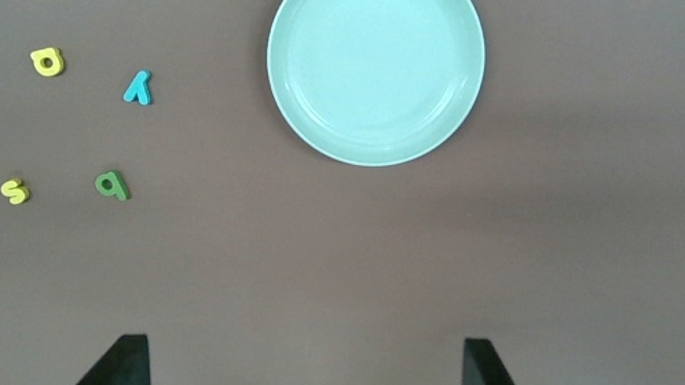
Question: Left/right offset of the blue plate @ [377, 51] with respect to the end effector?
Answer: Right 44 millimetres.

Question: Question for the scene: gripper goes 600 millimetres ahead in its facing direction — is the blue plate still beyond it? Yes or no?
Answer: No.

